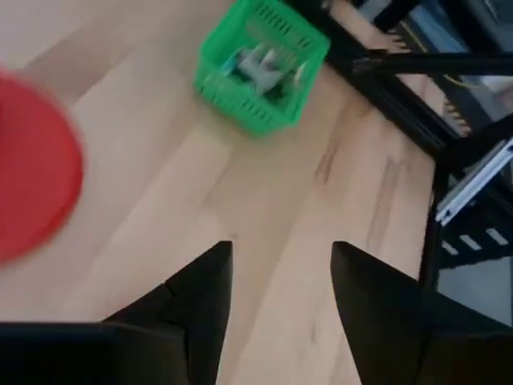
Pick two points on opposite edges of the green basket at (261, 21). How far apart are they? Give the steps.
Real span ≈ 11.6 cm
Edges: (214, 28), (307, 98)
Span in the image = √((307 - 214)² + (98 - 28)²) = 116 px
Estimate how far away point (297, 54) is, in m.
0.429
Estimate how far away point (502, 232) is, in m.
0.600
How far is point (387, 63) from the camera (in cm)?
48.0
